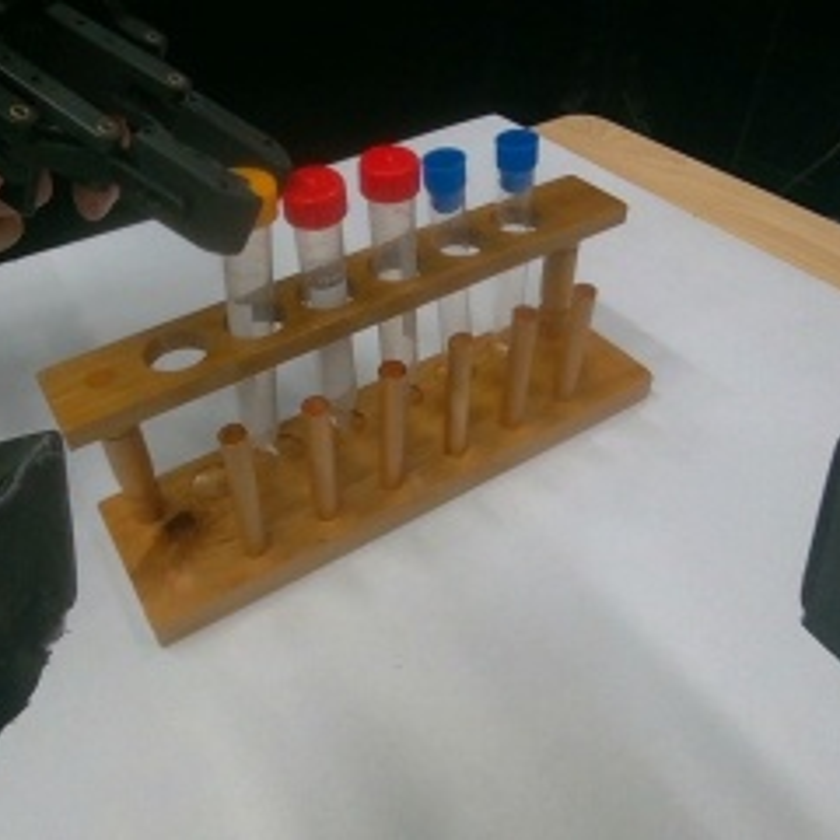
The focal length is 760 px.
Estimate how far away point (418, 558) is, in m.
0.294
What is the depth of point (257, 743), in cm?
24.5
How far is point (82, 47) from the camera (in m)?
0.235
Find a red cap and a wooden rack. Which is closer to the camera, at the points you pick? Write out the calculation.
Red cap: at (316, 183), depth ≈ 24.0 cm
Wooden rack: at (369, 463), depth ≈ 31.2 cm
Compare the depths: 24.0 < 31.2
Answer: red cap
